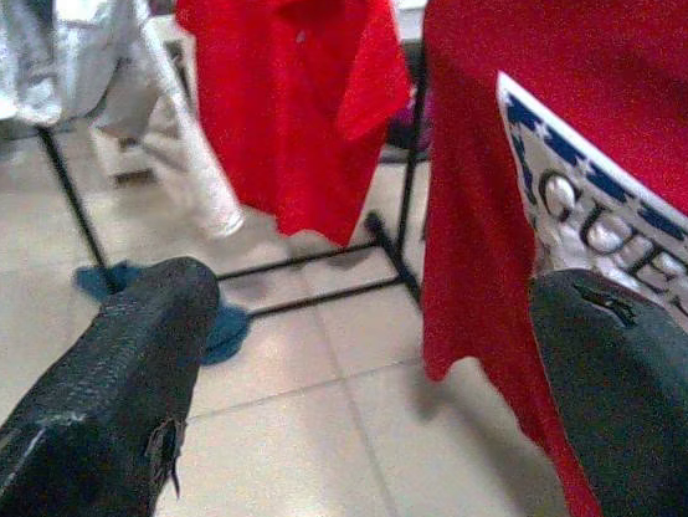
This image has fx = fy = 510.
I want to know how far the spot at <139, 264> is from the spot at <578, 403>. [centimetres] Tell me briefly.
The spot at <139, 264> and the spot at <578, 403> are 134.0 cm apart.
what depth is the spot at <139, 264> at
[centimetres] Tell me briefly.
Relative to the camera, the spot at <139, 264> sits at a depth of 129.6 cm.
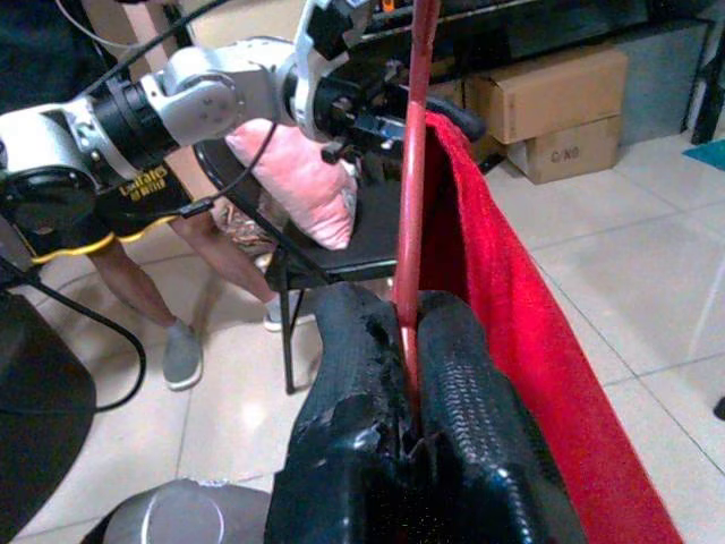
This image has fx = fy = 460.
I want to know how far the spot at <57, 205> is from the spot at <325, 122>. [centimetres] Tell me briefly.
The spot at <57, 205> and the spot at <325, 122> are 19.7 cm apart.
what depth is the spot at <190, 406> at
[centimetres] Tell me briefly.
Relative to the camera, the spot at <190, 406> sits at a depth of 126.1 cm.
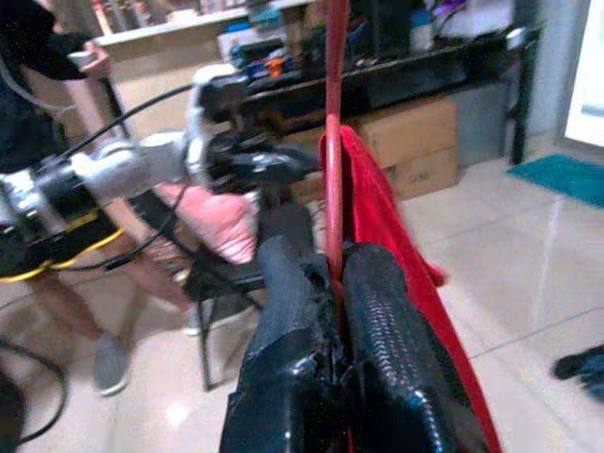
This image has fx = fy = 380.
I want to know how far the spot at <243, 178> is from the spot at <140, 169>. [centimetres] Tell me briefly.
The spot at <243, 178> and the spot at <140, 169> are 11.0 cm apart.
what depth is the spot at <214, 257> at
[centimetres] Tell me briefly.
Relative to the camera, the spot at <214, 257> sits at a depth of 106.2 cm.
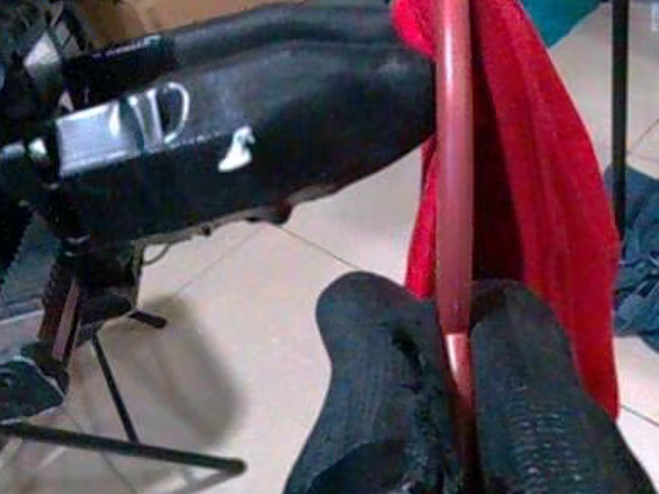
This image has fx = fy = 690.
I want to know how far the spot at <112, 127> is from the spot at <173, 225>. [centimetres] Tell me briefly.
The spot at <112, 127> and the spot at <173, 225> are 1.9 cm apart.
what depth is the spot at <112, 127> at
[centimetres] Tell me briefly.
Relative to the camera, the spot at <112, 127> sits at a depth of 11.6 cm.
